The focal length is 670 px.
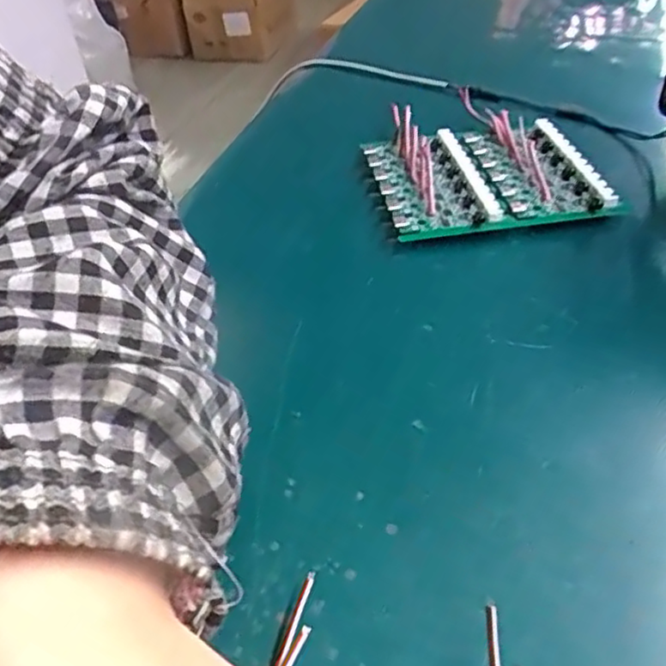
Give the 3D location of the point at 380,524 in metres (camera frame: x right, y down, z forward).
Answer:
(0.017, 0.067, 0.231)

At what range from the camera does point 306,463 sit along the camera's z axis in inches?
9.93

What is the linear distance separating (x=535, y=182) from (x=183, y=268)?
214mm

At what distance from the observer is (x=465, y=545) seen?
0.22 m

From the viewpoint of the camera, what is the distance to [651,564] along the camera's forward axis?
0.21m

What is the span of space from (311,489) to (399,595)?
50 mm

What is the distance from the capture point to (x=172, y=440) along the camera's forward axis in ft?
0.58

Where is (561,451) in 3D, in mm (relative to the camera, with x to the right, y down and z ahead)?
(86, 45, 251)

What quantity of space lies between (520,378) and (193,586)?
0.18m

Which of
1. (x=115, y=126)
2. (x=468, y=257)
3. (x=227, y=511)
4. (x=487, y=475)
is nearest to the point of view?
(x=227, y=511)

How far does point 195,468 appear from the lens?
0.591 ft

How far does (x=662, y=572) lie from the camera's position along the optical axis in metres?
0.21

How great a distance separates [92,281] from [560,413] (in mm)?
184

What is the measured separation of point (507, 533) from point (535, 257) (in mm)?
163

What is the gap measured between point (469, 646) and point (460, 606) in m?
0.01

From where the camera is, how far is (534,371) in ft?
0.93

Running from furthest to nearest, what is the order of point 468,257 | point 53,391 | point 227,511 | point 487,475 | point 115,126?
point 468,257 > point 115,126 > point 487,475 > point 227,511 > point 53,391

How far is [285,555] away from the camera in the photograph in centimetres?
22.4

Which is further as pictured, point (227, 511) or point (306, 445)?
point (306, 445)

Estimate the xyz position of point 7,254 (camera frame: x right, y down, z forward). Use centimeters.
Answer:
(-11.0, -2.6, 22.4)

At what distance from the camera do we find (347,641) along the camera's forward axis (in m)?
0.20

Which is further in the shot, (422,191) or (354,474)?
(422,191)
